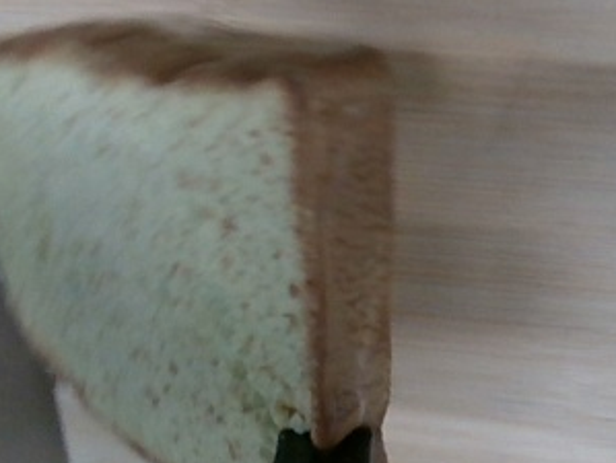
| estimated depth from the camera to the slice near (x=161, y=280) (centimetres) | 16.7 |
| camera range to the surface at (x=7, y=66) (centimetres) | 17.5 |
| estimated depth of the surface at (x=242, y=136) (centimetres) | 13.5 |
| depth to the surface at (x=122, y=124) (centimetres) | 15.4 |
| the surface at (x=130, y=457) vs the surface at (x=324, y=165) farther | surface at (x=130, y=457) |
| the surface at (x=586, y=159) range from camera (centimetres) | 20.4 |
